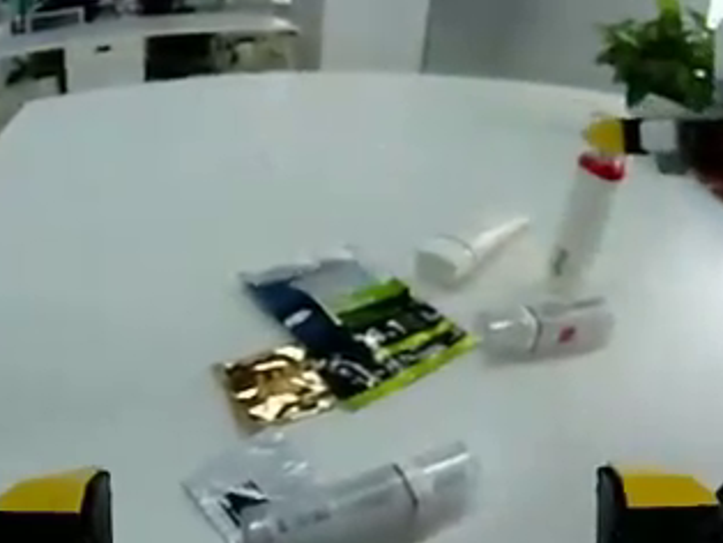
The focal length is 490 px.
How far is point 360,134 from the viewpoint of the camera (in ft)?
2.428

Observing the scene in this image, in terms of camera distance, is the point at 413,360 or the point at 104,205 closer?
the point at 413,360

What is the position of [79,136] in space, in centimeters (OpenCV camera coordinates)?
(-45.3, -21.7, 66.9)

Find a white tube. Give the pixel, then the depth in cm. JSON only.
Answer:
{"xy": [470, 247], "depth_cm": 42.7}

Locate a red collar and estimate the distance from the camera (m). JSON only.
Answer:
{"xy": [602, 166], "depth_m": 0.343}

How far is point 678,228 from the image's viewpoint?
23.28 inches

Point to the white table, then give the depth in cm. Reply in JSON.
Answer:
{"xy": [134, 208], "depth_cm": 48.0}

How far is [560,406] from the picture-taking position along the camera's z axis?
307 millimetres

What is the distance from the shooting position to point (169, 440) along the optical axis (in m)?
0.255

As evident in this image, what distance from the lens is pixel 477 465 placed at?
26.4 centimetres

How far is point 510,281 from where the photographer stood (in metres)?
0.431

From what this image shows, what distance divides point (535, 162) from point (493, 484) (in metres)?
0.595

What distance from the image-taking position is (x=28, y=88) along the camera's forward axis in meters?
3.090

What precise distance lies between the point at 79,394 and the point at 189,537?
0.416ft

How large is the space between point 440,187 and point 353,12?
244.7 centimetres

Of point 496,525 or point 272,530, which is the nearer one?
point 272,530

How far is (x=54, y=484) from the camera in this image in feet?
0.281

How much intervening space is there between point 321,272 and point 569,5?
2.810 metres

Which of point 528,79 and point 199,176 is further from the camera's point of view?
point 528,79

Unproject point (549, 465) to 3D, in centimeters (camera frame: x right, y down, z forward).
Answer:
(11.6, 11.8, 26.6)
